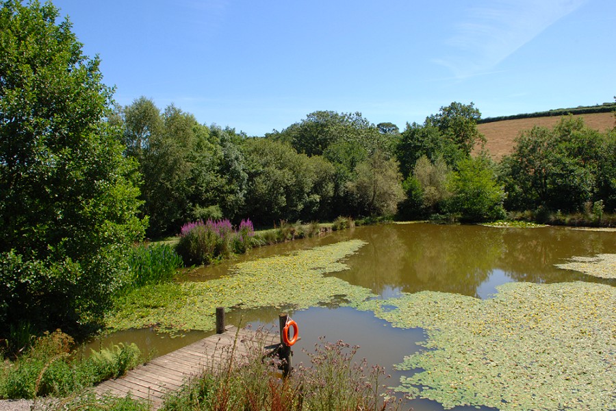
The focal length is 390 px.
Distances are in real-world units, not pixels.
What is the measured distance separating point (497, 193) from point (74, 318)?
27455 mm

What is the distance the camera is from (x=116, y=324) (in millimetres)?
9227

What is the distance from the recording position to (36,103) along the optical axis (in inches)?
286

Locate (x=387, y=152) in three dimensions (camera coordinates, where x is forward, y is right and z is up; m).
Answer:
(36.56, 7.45, 4.95)

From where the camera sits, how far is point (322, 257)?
16.8 m

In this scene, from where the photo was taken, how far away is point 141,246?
490 inches

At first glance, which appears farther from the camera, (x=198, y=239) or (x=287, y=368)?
(x=198, y=239)

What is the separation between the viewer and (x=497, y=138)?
171 feet

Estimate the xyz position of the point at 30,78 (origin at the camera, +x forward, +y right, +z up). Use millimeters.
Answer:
(7156, -5074, 2321)

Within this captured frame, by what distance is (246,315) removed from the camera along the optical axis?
9953mm

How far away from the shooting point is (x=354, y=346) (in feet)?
14.6

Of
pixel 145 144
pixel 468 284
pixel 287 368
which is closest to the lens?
pixel 287 368

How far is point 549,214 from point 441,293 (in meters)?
20.5

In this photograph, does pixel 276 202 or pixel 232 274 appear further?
pixel 276 202

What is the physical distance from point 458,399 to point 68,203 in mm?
7791

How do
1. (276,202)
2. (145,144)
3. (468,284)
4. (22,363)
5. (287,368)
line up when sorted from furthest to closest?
(276,202) > (145,144) > (468,284) > (287,368) > (22,363)

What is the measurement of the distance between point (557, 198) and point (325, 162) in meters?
16.9

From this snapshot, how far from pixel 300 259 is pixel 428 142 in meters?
23.8

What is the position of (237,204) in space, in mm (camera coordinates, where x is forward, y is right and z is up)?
(22812, -4089, 60)

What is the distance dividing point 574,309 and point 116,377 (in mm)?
10304

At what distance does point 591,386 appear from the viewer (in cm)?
612

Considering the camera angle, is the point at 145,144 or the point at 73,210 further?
the point at 145,144

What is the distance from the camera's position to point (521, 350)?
7461 mm
